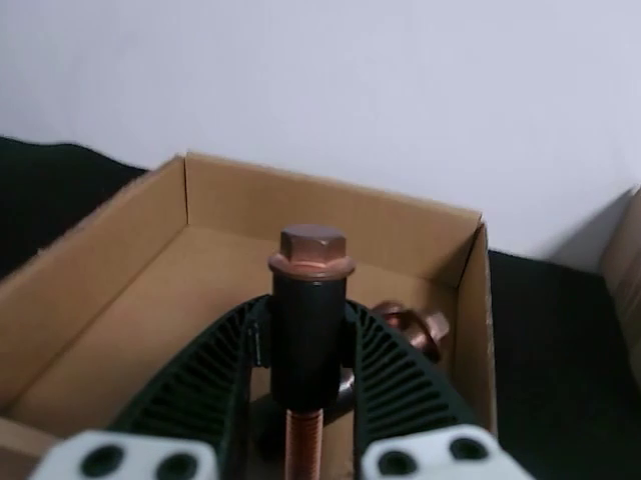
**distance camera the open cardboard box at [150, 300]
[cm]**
20.2 centimetres from the camera.

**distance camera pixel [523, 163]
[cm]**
24.8 centimetres from the camera.

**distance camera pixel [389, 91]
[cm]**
24.5 centimetres from the camera.

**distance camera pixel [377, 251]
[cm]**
23.4 centimetres from the camera.

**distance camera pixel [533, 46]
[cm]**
21.8 centimetres from the camera.

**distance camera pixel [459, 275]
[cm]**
22.8 centimetres from the camera.

